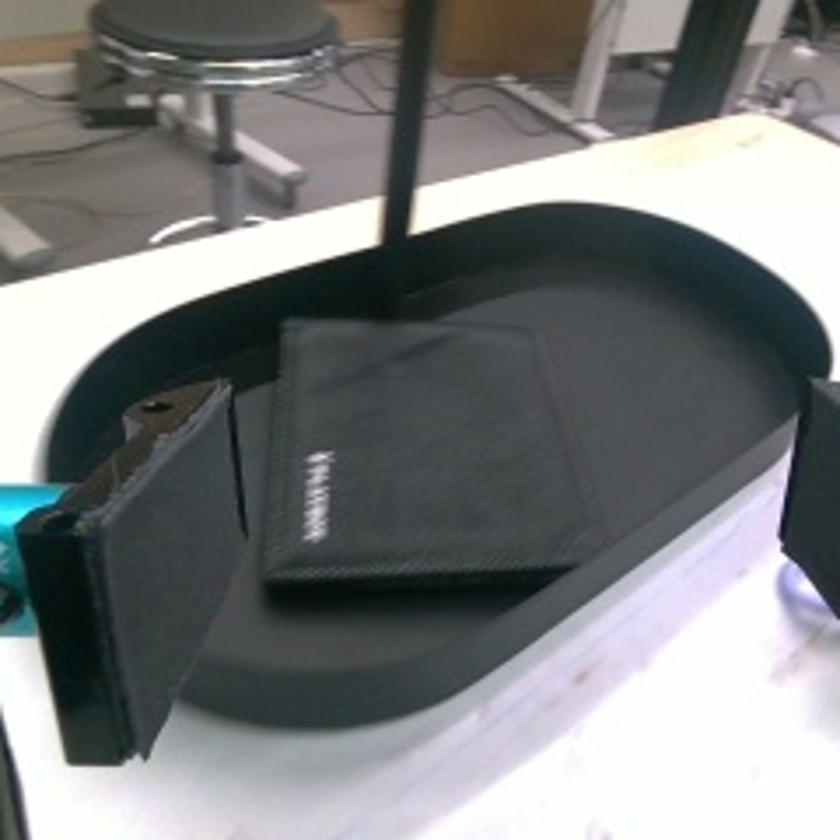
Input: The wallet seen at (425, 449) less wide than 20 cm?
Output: Yes.
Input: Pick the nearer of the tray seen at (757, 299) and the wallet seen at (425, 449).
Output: wallet
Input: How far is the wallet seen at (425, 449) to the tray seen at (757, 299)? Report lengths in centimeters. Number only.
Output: 17.8
